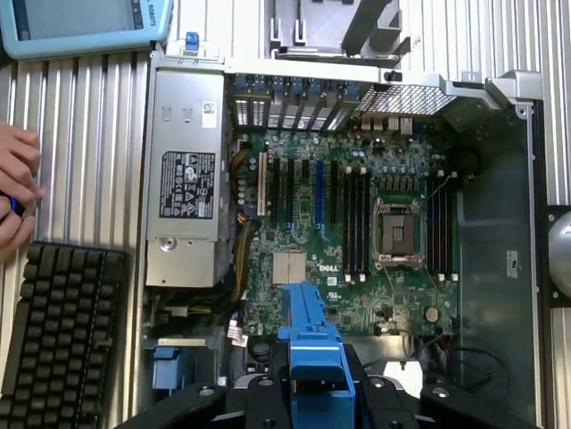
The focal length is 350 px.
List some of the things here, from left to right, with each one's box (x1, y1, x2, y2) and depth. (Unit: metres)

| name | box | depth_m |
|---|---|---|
| black keyboard | [0, 243, 127, 429] | 0.440 |
| silver power supply | [146, 71, 231, 288] | 0.333 |
| green motherboard | [236, 123, 459, 336] | 0.499 |

